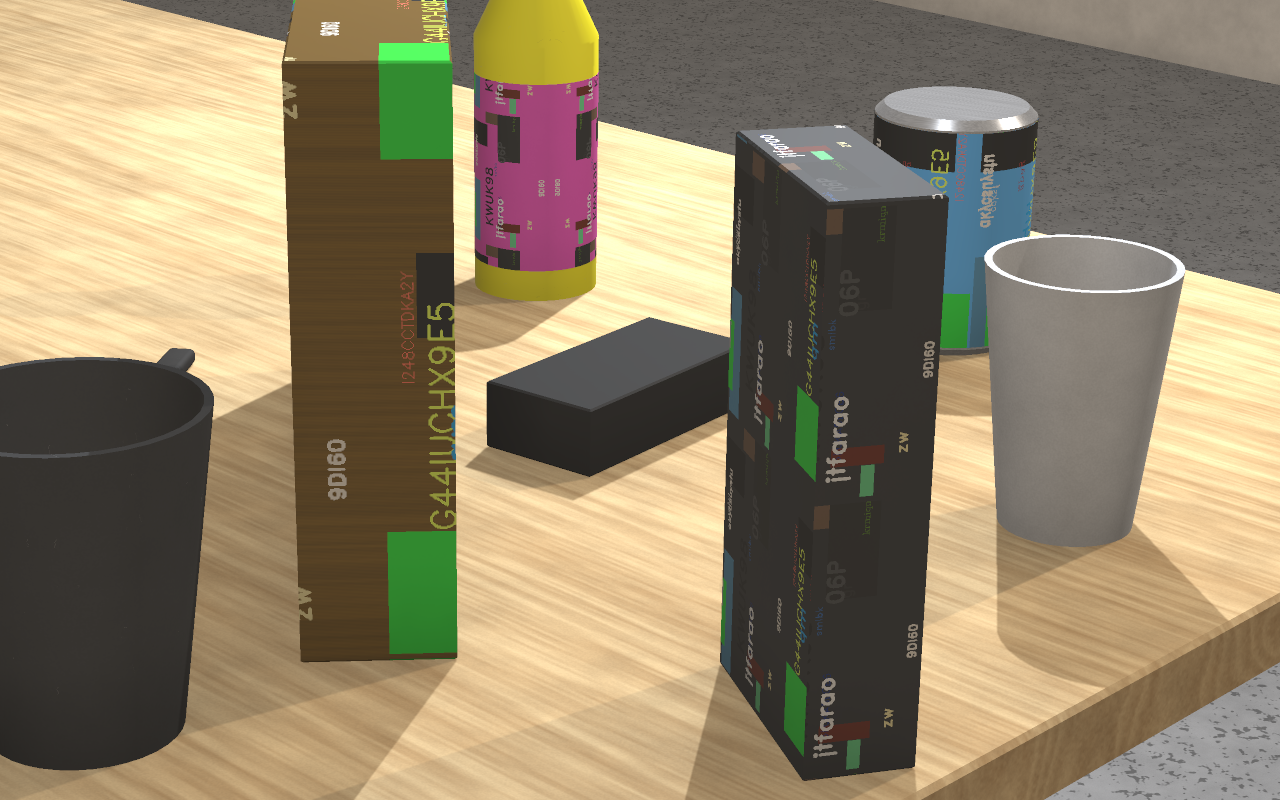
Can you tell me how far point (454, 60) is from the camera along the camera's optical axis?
4849 mm

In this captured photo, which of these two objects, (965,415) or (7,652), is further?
(965,415)

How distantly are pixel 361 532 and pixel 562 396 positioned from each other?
0.196m

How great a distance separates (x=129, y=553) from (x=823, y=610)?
0.684 ft

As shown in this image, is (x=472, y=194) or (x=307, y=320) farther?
(x=472, y=194)

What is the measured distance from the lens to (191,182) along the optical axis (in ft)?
4.710

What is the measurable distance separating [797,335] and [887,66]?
416.1 centimetres

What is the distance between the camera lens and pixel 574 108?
121.9 centimetres

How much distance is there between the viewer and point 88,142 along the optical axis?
1.514 meters

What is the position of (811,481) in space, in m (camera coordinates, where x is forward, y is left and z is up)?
(0.766, -0.051, -0.024)

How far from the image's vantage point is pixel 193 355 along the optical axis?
1.148 meters

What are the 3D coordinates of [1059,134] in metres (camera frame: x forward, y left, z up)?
(4.392, -0.714, 0.452)

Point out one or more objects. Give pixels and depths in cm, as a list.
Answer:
- cup (98, 556): 76.5 cm

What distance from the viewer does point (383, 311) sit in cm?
82.9

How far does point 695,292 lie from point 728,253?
0.069 metres

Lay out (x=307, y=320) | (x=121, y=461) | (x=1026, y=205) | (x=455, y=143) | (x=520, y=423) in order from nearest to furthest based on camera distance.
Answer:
(x=121, y=461)
(x=307, y=320)
(x=520, y=423)
(x=1026, y=205)
(x=455, y=143)

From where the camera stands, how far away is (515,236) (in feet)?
4.052

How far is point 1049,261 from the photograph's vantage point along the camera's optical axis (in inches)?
39.18
